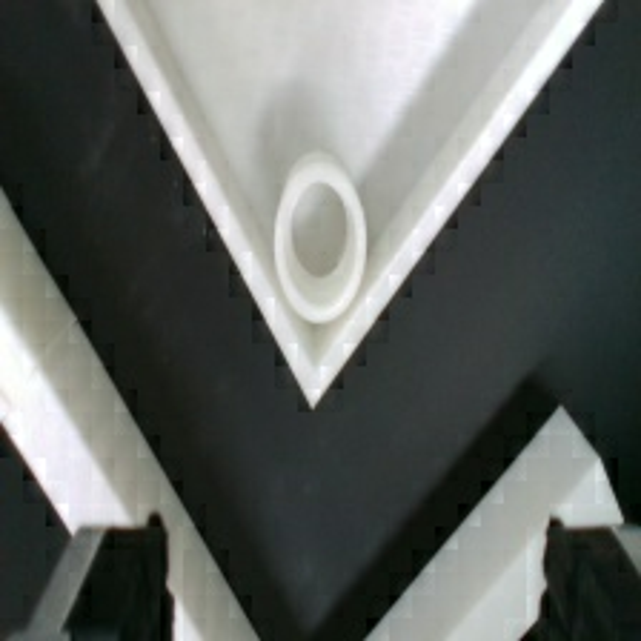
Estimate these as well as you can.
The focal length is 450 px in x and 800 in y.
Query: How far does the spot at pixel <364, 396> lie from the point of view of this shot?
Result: Its depth is about 0.199 metres.
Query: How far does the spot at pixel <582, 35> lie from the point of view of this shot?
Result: Its depth is about 0.178 metres.
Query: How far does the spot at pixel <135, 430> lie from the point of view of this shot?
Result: Its depth is about 0.191 metres.
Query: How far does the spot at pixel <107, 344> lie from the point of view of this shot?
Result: Its depth is about 0.191 metres.
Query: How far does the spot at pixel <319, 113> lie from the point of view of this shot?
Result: Its depth is about 0.177 metres.
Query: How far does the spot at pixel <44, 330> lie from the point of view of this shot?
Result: Its depth is about 0.172 metres.
